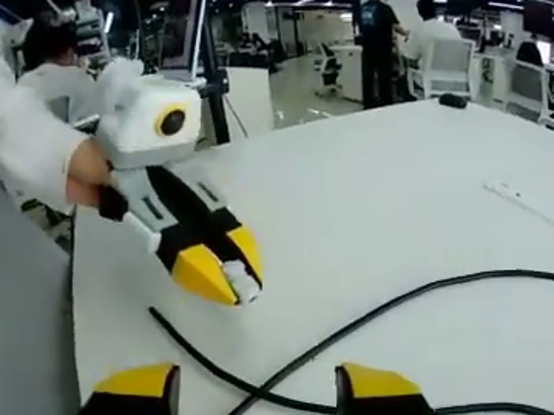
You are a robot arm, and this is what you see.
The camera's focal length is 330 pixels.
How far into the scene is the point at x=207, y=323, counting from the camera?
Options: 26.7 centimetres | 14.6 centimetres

26.7 centimetres

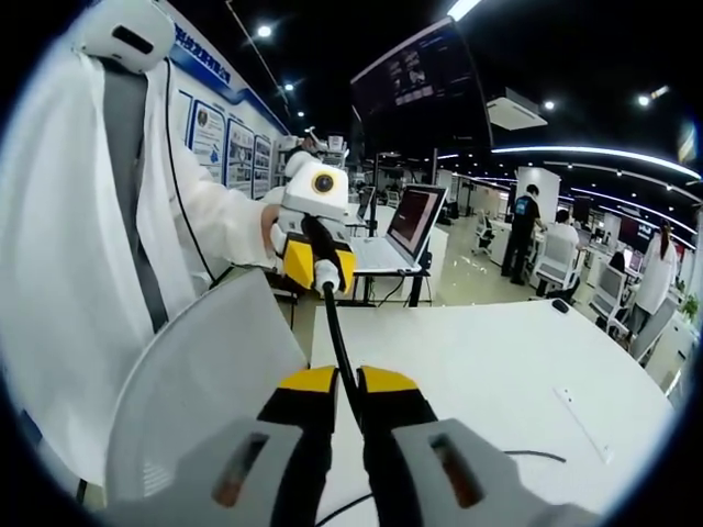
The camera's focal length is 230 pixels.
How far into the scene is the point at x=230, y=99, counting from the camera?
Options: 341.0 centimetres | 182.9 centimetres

182.9 centimetres

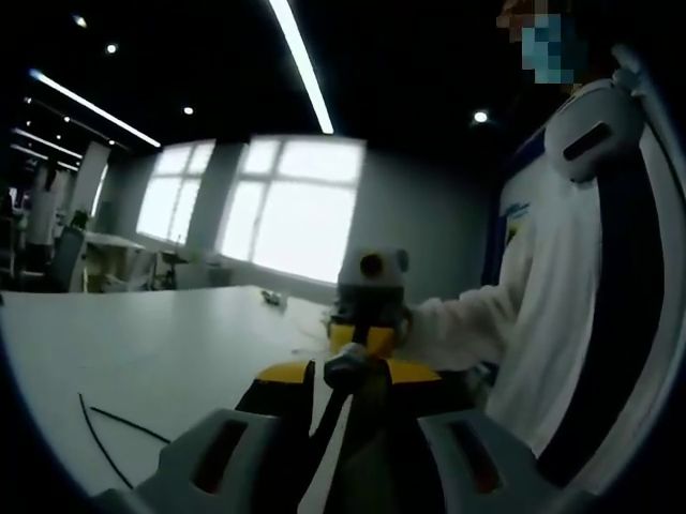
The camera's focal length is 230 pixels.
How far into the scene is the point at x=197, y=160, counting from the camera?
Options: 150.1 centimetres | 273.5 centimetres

273.5 centimetres

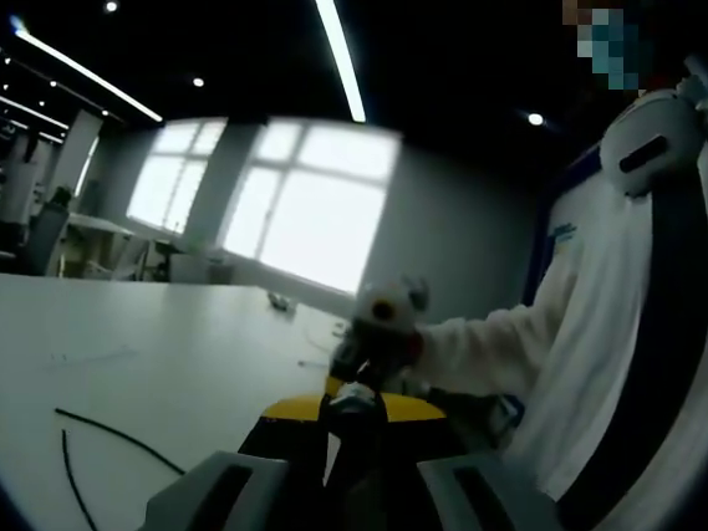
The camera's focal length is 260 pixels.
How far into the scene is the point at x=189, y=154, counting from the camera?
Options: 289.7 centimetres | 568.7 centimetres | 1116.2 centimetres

289.7 centimetres

